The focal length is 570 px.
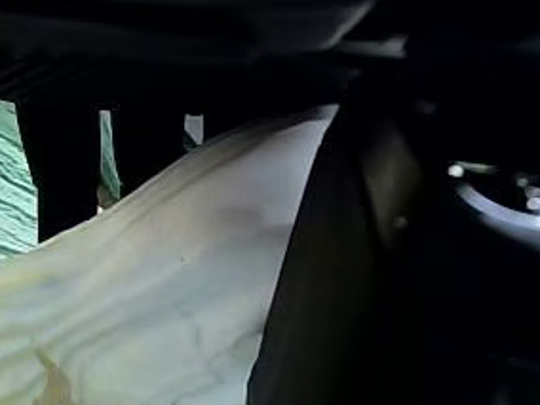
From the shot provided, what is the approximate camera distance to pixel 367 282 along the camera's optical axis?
0.05 m

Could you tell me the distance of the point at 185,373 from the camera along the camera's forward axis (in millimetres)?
92

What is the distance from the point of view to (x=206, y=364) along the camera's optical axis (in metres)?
0.09

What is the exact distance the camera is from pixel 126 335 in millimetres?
92

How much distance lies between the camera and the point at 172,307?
0.295 feet

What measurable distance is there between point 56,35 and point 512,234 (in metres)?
0.04

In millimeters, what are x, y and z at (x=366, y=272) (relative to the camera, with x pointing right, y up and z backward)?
(8, -6, -51)

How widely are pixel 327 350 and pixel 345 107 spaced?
0.02m

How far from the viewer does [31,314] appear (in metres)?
0.10

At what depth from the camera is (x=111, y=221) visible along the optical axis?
0.10 metres

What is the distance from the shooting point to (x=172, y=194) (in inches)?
3.55

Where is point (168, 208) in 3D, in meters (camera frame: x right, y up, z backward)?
(-0.016, -0.001, -0.090)

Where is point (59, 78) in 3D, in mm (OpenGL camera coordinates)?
(-27, 16, -73)

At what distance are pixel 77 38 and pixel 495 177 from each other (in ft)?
0.13

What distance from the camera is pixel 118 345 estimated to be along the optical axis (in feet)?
0.30
